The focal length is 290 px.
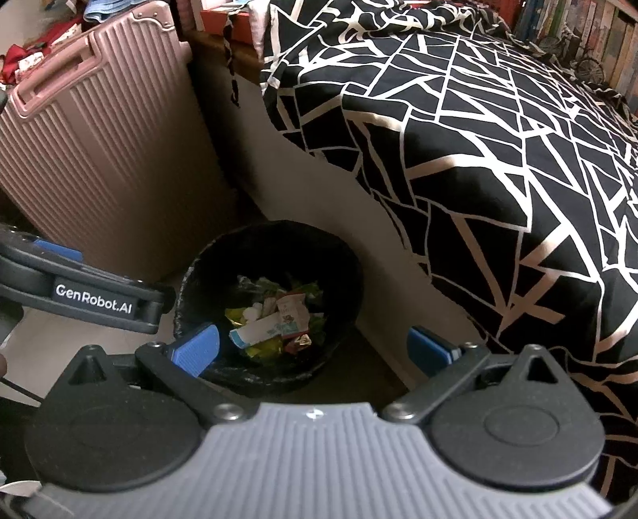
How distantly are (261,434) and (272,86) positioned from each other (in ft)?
1.058

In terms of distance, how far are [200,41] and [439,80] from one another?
487 mm

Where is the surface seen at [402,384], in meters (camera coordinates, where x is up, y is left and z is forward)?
(-0.307, -0.205, 0.631)

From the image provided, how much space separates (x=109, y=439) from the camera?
1.50 inches

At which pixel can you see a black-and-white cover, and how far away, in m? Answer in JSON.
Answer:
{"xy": [499, 139], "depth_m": 0.201}

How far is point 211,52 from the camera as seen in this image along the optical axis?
1.478 ft

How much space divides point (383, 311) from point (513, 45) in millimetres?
590

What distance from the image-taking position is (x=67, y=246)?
52.7 centimetres

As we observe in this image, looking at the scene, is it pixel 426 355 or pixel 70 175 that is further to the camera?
pixel 70 175

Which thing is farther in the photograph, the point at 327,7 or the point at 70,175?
the point at 70,175

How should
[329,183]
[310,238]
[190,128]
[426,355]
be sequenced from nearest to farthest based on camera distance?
[426,355] → [329,183] → [310,238] → [190,128]

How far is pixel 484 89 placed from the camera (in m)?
0.251

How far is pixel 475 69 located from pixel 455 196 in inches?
9.20

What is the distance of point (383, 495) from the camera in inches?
1.32

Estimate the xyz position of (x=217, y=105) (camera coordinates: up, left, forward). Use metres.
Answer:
(0.336, 0.223, 0.590)

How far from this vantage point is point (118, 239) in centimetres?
62.6

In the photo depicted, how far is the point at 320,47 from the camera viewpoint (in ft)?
0.963

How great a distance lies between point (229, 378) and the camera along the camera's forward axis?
36.1 centimetres
